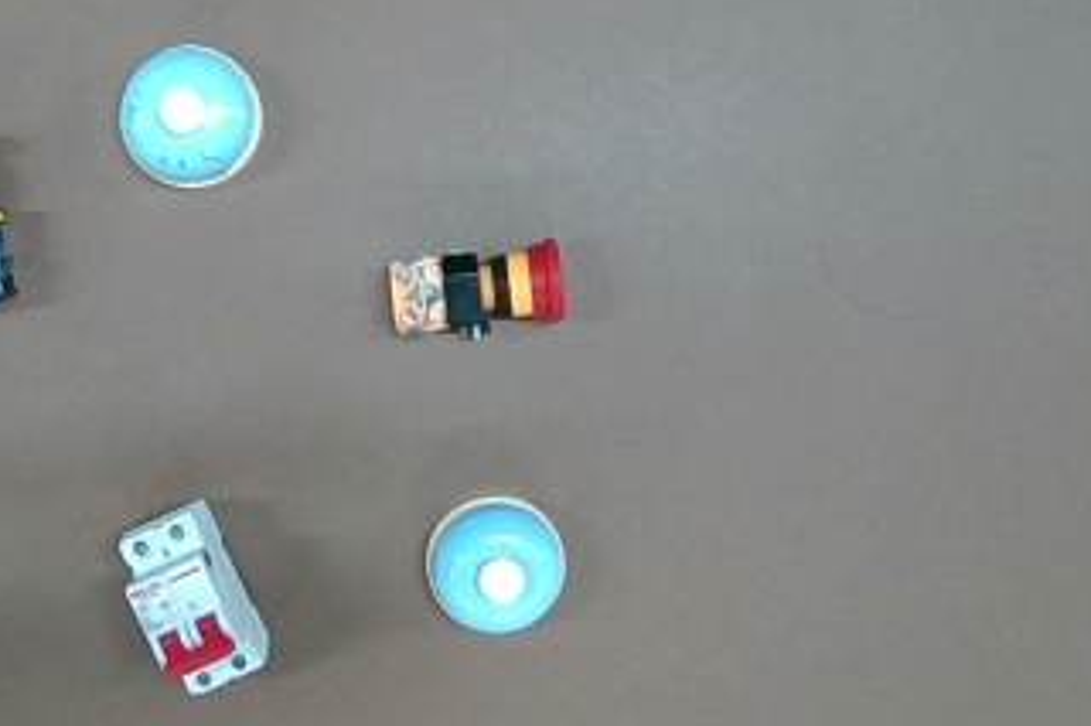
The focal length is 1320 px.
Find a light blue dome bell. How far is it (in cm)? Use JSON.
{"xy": [189, 110], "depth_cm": 57.4}
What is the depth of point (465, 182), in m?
0.609
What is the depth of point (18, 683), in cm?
63.0
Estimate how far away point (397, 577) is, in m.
0.623
